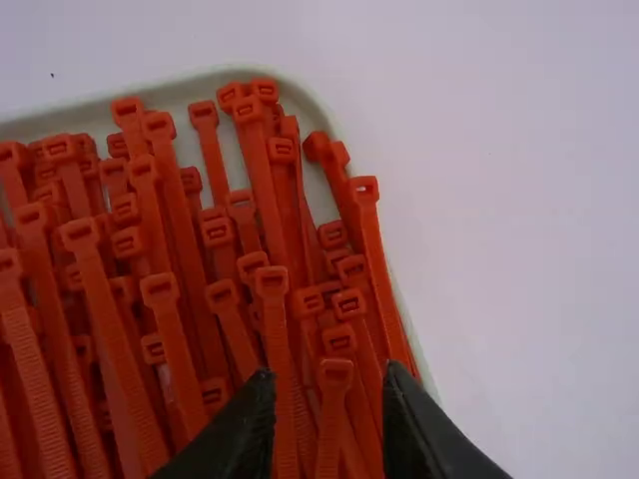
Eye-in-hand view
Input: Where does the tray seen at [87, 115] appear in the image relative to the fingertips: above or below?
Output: above
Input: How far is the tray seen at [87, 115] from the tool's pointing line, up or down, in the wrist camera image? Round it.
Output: 2 inches up
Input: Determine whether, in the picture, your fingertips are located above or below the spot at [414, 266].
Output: below
